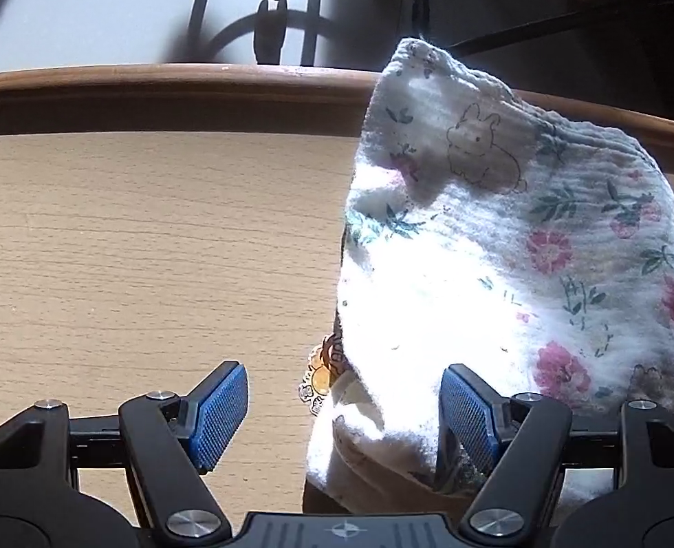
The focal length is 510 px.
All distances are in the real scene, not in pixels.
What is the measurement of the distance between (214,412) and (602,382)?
15.7 centimetres

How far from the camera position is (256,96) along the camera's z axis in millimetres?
236

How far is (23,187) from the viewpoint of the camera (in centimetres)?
21.4

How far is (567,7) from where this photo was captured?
0.897 meters

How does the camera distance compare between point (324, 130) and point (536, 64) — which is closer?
point (324, 130)

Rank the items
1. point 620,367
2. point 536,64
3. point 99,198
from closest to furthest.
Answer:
point 620,367
point 99,198
point 536,64

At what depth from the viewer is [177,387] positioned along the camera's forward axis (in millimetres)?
206

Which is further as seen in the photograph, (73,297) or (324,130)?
(324,130)

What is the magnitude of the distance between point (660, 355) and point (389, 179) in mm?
147

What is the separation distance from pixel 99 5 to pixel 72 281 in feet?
2.561

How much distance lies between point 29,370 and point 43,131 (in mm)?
117

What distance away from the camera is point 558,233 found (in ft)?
0.749

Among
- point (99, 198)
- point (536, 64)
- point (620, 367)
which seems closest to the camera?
point (620, 367)

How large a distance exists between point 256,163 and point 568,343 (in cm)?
16.0

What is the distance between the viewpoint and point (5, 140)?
218 millimetres

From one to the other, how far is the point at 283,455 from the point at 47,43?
844mm

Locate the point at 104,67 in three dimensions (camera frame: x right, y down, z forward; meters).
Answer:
(-0.117, -0.102, 0.226)

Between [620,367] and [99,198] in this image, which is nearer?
[620,367]

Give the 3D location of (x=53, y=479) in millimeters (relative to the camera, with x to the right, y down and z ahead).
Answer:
(-43, 32, 66)

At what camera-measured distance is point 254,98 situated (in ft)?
0.780

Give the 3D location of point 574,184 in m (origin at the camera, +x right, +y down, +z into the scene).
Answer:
(0.117, -0.043, 0.233)

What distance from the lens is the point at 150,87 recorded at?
0.745ft

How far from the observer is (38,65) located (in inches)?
28.03
